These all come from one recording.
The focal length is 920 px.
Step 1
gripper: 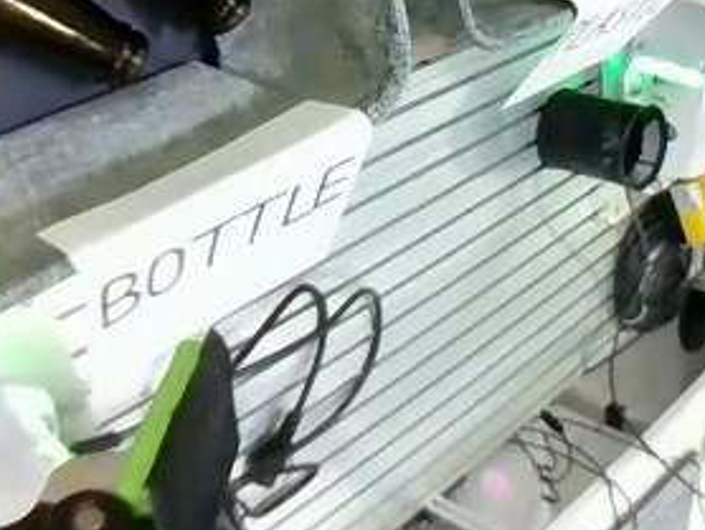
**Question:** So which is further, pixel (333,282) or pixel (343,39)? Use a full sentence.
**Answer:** Checking pixel (333,282) against pixel (343,39), the farther from the camera turns out to be pixel (333,282).

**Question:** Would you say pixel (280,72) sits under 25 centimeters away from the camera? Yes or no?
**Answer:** No.

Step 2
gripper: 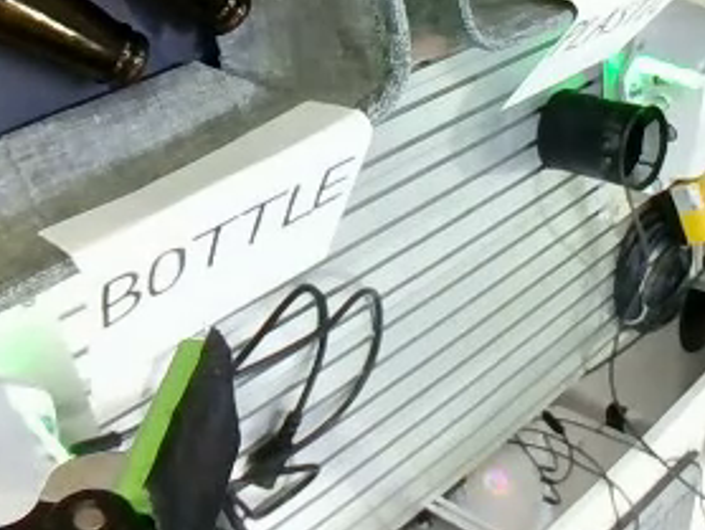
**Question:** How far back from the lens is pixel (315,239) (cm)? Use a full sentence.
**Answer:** Pixel (315,239) has a depth from the camera of 40.1 centimeters.

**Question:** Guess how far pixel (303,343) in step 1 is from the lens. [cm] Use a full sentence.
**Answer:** The distance from the camera to pixel (303,343) in step 1 is 66.1 centimeters.

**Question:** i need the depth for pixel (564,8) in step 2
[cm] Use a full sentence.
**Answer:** Looking through the camera, pixel (564,8) in step 2 is about 46.8 centimeters away.

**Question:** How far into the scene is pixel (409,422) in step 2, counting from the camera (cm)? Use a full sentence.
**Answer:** Pixel (409,422) in step 2 lies at roughly 77.7 centimeters from the camera.

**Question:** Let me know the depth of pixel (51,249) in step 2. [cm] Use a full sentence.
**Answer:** The z-distance from the camera to pixel (51,249) in step 2 is 31.6 centimeters.

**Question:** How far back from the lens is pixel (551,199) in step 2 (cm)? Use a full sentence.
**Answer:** The range from the camera to pixel (551,199) in step 2 is 85.1 centimeters.

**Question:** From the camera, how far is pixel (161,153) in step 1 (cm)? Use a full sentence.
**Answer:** The depth of pixel (161,153) in step 1 is 37.6 centimeters.

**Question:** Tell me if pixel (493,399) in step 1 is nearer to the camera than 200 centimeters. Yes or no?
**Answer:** Yes.

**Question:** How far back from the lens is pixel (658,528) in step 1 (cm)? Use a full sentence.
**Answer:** The distance between the camera and pixel (658,528) in step 1 comes out to 103.8 centimeters.

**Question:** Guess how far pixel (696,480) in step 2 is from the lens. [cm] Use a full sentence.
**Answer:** Pixel (696,480) in step 2 sits 107.8 centimeters from the camera.

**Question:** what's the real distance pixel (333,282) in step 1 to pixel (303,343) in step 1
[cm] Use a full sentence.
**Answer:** Pixel (303,343) in step 1 lies at a distance from pixel (333,282) in step 1 of about 4.9 centimeters.

